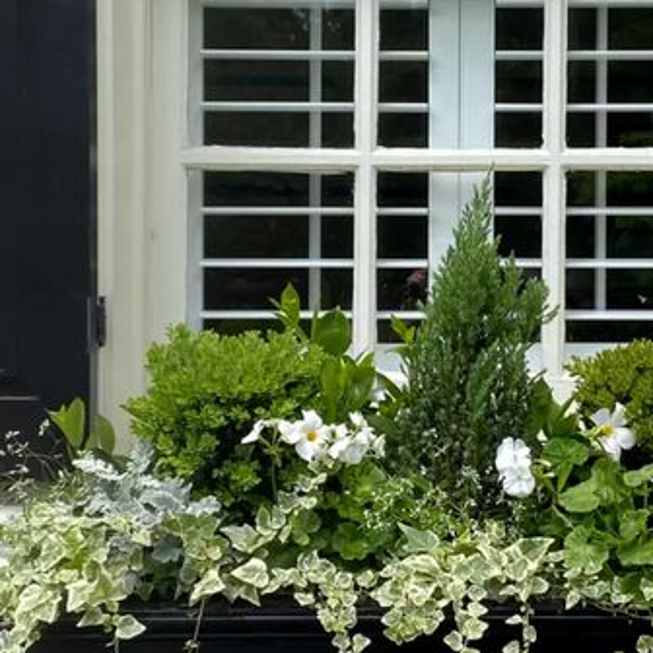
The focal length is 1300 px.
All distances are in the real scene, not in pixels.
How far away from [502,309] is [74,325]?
1.93 ft

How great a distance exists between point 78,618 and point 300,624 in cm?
28

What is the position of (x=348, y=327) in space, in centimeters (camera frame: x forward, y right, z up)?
(181, 3, 0)

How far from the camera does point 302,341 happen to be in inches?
70.0

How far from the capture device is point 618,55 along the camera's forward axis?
1973 millimetres

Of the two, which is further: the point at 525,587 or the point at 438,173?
the point at 438,173

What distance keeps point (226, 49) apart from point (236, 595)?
86 centimetres

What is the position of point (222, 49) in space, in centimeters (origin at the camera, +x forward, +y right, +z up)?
(204, -16, 43)

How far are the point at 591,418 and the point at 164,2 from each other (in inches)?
35.9

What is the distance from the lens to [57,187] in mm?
1818

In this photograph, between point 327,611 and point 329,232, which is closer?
point 327,611

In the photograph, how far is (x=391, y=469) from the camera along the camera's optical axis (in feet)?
5.66

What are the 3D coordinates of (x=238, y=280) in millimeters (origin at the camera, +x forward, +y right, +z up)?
(2046, -136, 72)

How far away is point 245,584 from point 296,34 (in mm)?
864

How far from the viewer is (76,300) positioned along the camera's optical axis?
1.82 m

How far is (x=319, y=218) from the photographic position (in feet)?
6.65

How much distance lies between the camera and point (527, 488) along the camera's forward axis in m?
1.61

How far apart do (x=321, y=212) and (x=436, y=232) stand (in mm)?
181

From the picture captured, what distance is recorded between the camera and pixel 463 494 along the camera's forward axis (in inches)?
66.0

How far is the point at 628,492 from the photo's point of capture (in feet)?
5.36

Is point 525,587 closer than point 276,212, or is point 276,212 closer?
point 525,587
